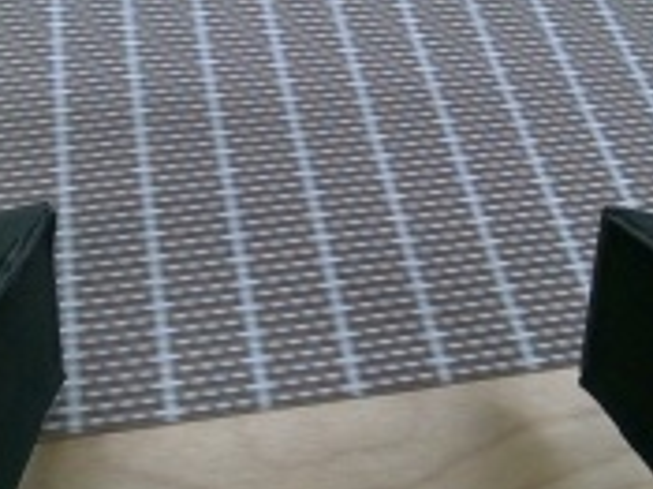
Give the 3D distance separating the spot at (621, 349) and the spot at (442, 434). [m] Around 0.030 meters.
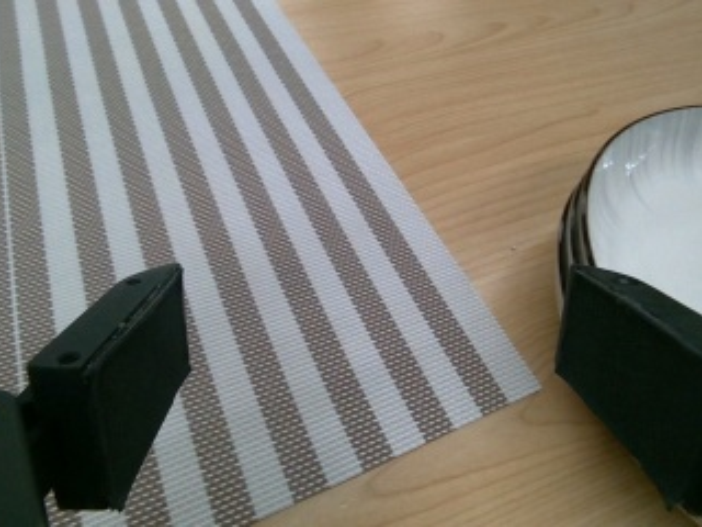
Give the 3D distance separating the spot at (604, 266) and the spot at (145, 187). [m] Around 0.184 meters.
